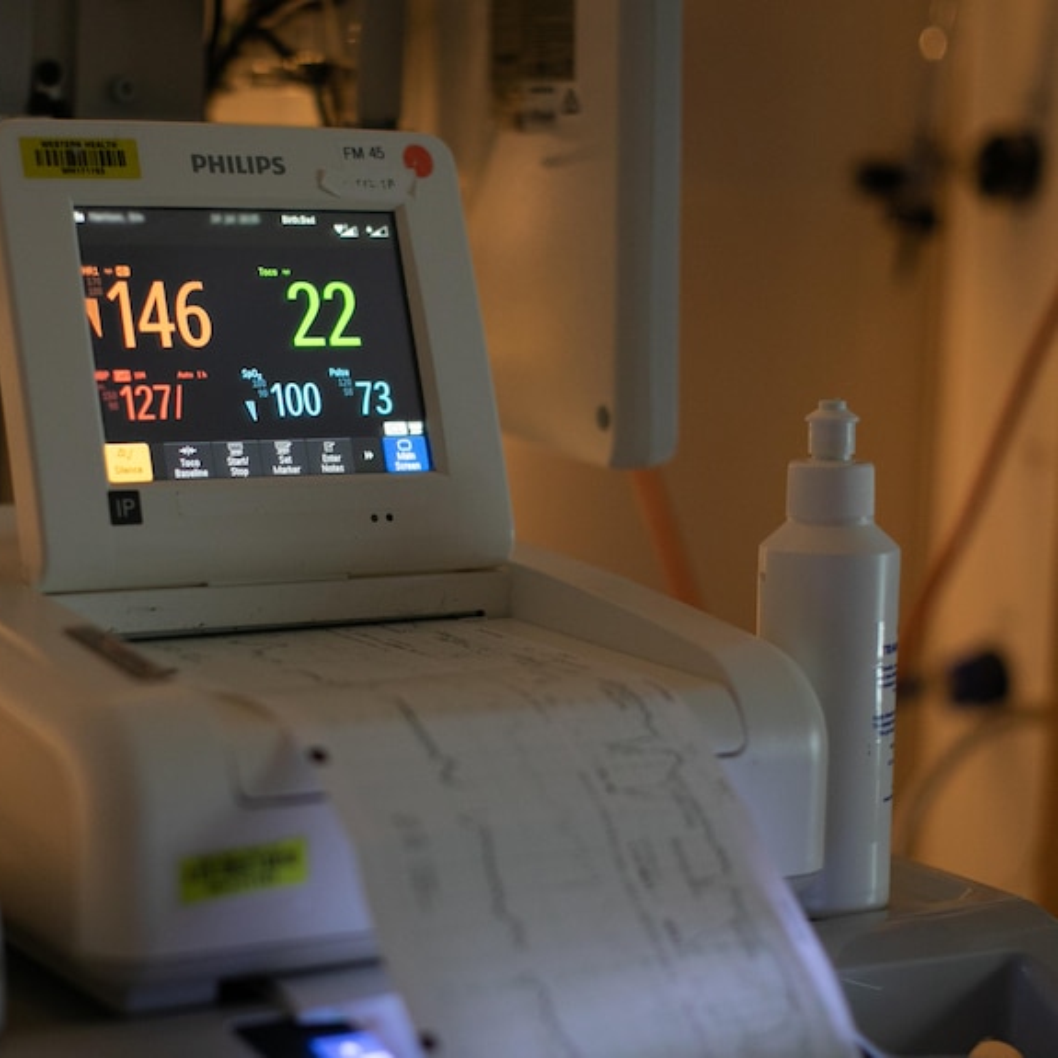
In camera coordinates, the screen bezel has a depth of 101.9 cm.
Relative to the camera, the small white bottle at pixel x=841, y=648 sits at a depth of 100.8 cm.
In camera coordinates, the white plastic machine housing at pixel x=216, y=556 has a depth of 101.3 cm.
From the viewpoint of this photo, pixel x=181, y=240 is 103.2 cm away.
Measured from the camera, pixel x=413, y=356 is 106.4 cm away.
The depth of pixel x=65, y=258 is 100.2 cm.
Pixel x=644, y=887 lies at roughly 89.3 cm from the camera.
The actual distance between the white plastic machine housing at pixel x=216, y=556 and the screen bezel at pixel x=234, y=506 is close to 1.9 cm.
